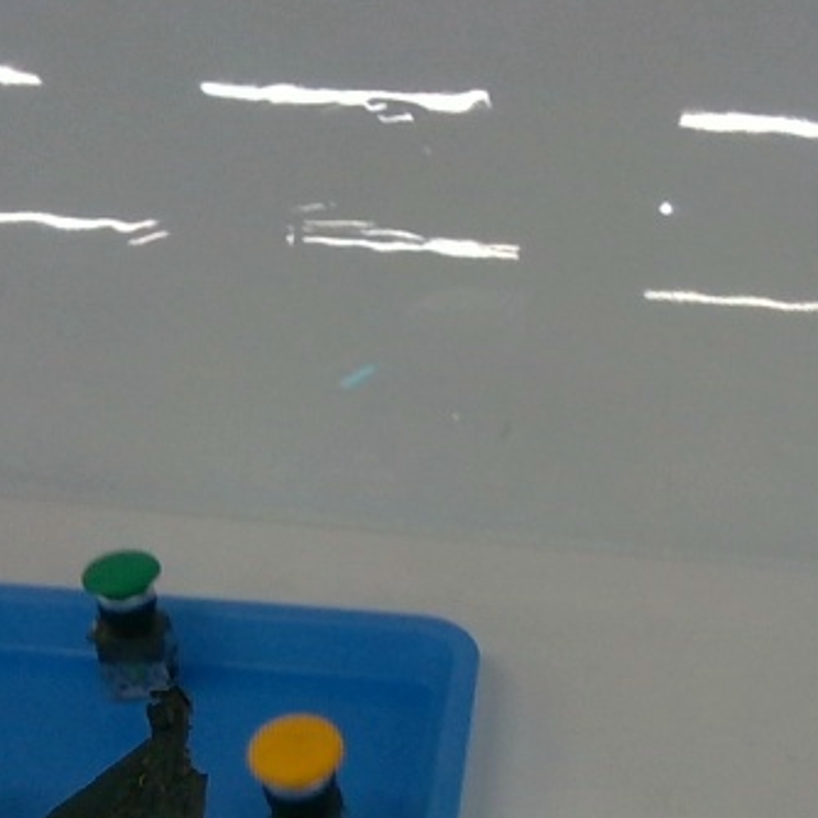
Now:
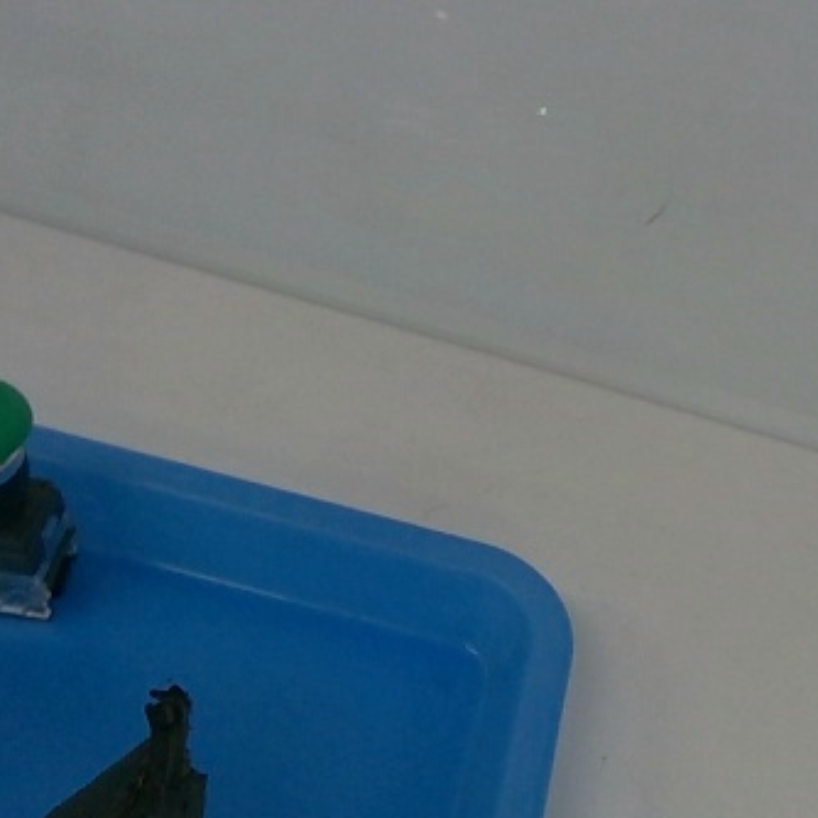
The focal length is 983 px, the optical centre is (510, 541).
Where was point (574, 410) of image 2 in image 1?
[475, 558]
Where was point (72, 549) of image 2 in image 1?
[176, 660]
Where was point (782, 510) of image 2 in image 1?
[616, 591]
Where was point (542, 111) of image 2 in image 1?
[424, 387]
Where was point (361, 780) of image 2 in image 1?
[364, 750]
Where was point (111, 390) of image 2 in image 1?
[181, 587]
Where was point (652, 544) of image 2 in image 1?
[532, 619]
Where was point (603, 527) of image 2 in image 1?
[500, 614]
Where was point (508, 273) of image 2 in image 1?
[421, 486]
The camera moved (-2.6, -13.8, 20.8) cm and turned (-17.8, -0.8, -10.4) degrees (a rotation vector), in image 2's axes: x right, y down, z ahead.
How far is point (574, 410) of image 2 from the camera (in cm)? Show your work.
Match in image 1: (475, 558)
Lens distortion: small
Corrected for the turn = (475, 558) rotated by (17.8, 0.8, 10.4) degrees = (514, 240)
Disparity in y = 240 - 410 = -170 px
Pixels from centre = 240 - 541 = -301 px
Depth = (focal length * move down - pixels from centre * move ahead) / disparity = (983 * (-13.8) - (-301) * 20.8) / (-170) = (-13565.4 - (-6260.8)) / (-170) = -7304.6 / (-170) = 43.0 cm
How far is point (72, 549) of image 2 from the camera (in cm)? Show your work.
Match in image 1: (176, 660)
Lens distortion: small
Corrected for the turn = (176, 660) rotated by (17.8, 0.8, 10.4) degrees = (197, 291)
Disparity in y = 291 - 549 = -258 px
Pixels from centre = 291 - 541 = -250 px
Depth = (focal length * move down - pixels from centre * move ahead) / disparity = (983 * (-13.8) - (-250) * 20.8) / (-258) = (-13565.4 - (-5200)) / (-258) = -8365.4 / (-258) = 32.4 cm
